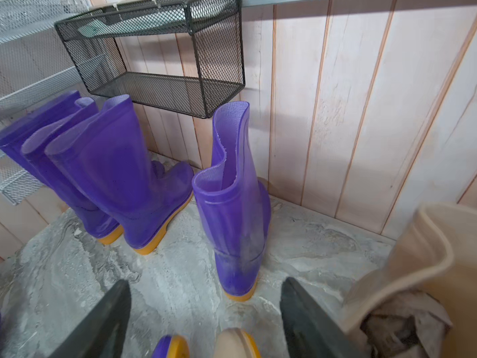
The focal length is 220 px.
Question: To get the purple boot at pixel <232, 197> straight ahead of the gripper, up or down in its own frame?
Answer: down

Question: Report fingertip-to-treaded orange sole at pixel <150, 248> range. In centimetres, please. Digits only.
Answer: 40.6

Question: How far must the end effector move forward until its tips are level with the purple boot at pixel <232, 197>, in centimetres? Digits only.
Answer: 10.0

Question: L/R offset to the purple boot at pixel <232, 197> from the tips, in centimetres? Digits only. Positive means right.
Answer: 2.0

